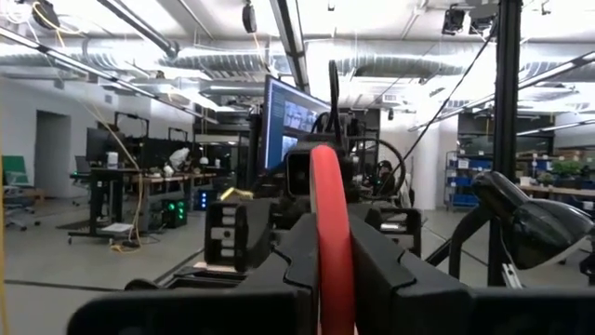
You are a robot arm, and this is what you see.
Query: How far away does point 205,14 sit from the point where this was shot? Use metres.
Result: 4.01 m.
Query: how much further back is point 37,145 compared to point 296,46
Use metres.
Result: 1.84 m.
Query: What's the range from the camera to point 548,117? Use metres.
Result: 5.13 m.
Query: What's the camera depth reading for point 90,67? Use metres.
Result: 4.78 m.
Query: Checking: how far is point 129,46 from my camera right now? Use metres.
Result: 4.62 m.
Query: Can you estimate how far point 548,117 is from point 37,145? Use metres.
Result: 8.97 m.
